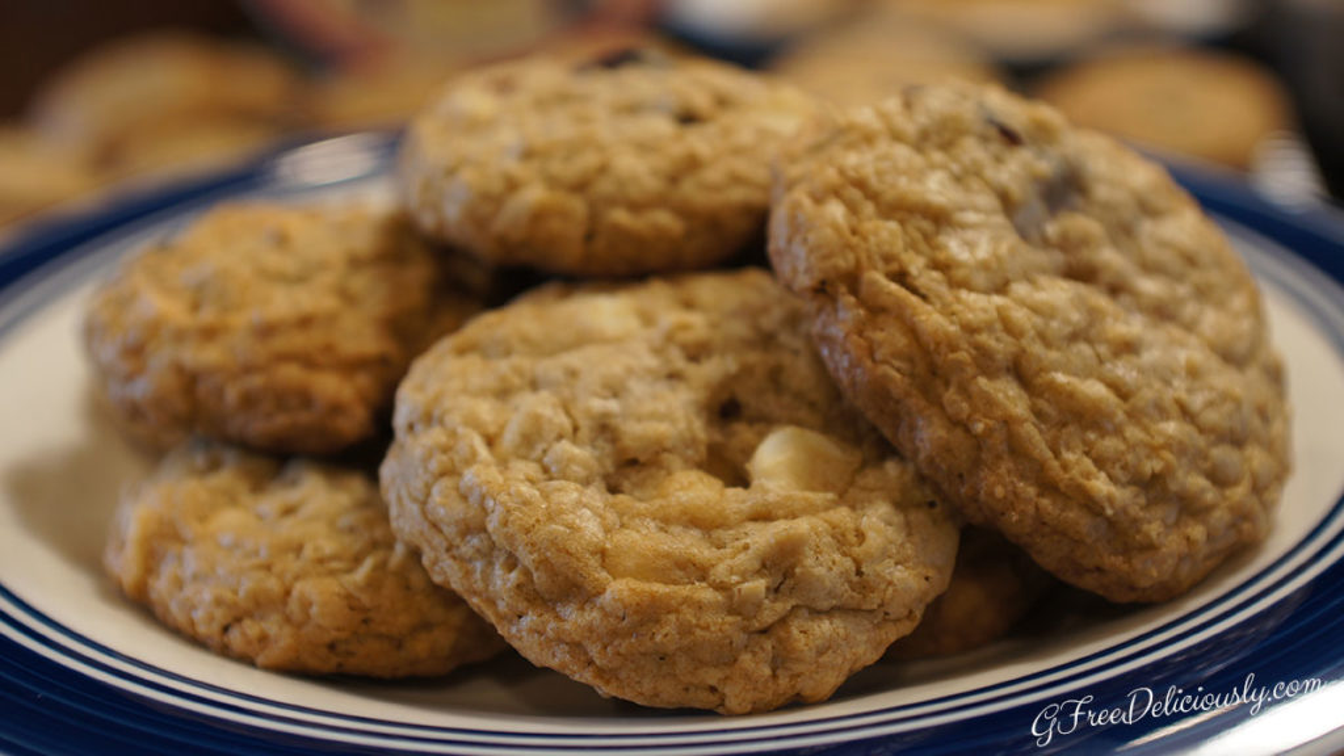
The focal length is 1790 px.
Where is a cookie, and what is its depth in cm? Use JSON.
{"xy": [664, 495], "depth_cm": 20.4}
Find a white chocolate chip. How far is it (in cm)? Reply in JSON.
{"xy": [802, 462], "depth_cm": 20.9}
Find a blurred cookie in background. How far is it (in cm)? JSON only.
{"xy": [167, 104], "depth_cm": 47.8}
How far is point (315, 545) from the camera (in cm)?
22.0
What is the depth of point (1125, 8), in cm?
51.8
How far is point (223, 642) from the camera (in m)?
0.217
